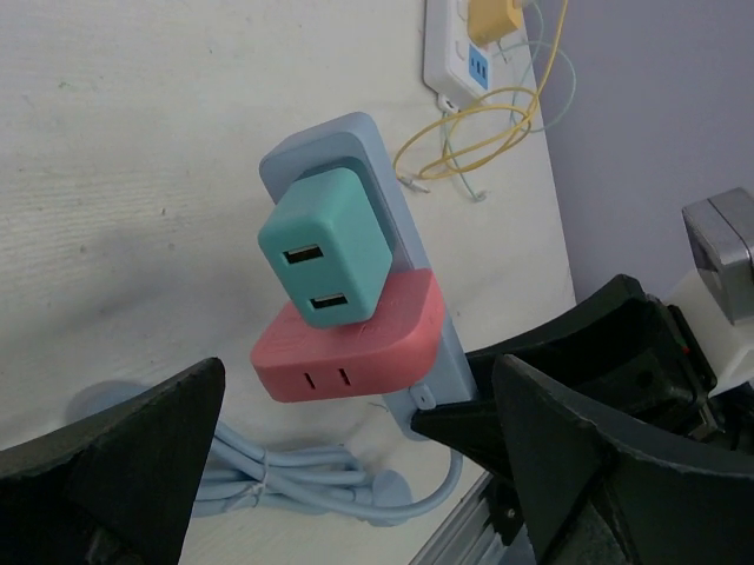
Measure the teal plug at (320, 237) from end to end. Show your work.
Real size ~ 4.8 cm
Edge pixels: (296, 182), (357, 321)
Size in pixels = sqrt((357 - 296)**2 + (321 - 182)**2) = 152 px
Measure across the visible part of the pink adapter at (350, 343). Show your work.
Real size ~ 6.5 cm
Edge pixels: (256, 369), (443, 319)
Size in pixels = sqrt((443 - 256)**2 + (369 - 319)**2) = 194 px
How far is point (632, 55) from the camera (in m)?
0.600
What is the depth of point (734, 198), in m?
0.182
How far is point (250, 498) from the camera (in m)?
0.243
